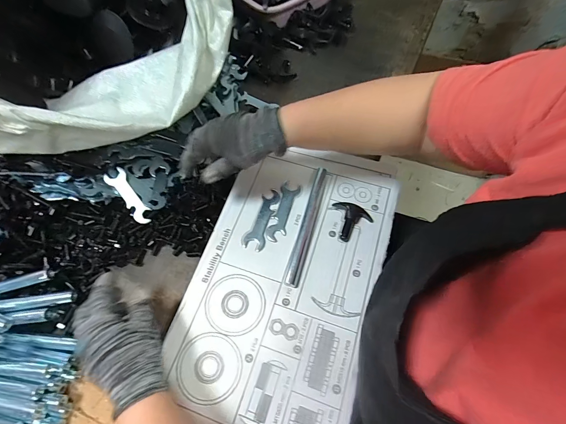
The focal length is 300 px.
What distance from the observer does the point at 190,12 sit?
0.39 meters

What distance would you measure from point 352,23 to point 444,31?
767 mm

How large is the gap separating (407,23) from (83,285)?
76.9cm

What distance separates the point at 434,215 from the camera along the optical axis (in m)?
1.29

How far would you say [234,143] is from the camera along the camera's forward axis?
330 millimetres

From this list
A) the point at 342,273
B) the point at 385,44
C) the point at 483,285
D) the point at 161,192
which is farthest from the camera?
the point at 385,44

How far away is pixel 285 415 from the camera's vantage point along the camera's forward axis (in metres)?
0.32

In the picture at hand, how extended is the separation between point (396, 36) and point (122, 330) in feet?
2.30

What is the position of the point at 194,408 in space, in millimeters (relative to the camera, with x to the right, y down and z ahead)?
(-96, 213, 319)

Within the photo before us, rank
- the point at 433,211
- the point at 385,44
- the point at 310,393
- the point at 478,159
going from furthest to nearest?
the point at 433,211, the point at 385,44, the point at 310,393, the point at 478,159

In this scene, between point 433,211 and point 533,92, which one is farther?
point 433,211

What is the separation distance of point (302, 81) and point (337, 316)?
433 mm

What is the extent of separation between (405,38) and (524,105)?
47.4 cm

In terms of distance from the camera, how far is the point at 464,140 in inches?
10.77

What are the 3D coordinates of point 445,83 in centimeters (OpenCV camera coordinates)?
(16.6, -13.1, 30.1)

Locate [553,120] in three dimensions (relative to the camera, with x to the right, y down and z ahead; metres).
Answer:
(0.188, -0.064, 0.205)

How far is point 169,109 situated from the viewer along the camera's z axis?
1.388 feet

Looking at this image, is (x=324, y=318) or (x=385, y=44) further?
(x=385, y=44)

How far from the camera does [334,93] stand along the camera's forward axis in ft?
1.11

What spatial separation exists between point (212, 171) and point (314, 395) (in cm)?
27.9

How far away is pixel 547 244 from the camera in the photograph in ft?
0.61

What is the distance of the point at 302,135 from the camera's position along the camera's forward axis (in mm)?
338

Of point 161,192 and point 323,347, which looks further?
point 161,192
